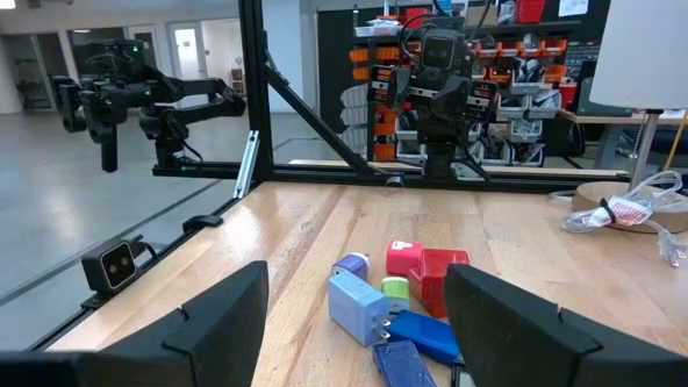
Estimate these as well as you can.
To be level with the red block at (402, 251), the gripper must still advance 0.29 metres.
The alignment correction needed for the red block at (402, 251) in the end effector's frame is 0.09 metres to the right and 0.14 metres down.
